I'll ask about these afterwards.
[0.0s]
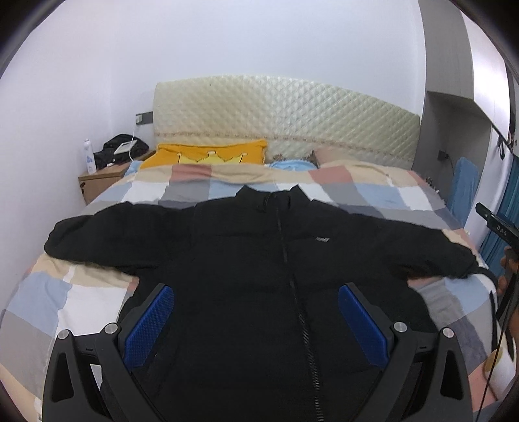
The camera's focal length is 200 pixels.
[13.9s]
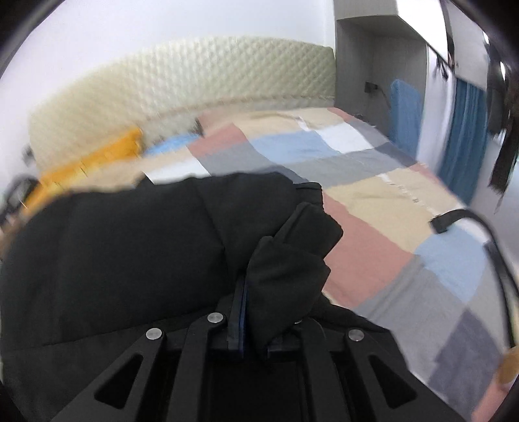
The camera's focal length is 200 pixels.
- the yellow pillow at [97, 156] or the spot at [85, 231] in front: The spot at [85, 231].
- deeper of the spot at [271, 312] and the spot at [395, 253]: The spot at [395, 253].
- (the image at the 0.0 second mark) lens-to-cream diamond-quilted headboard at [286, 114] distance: 980 millimetres.
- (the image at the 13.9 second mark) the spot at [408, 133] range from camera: 725 millimetres.
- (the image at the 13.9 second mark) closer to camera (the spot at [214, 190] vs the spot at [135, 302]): The spot at [135, 302].
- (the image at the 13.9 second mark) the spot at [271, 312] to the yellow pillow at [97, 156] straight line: 869 millimetres.
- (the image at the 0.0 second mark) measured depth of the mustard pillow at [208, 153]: 921 millimetres.
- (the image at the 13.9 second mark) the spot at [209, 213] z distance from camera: 116 millimetres.
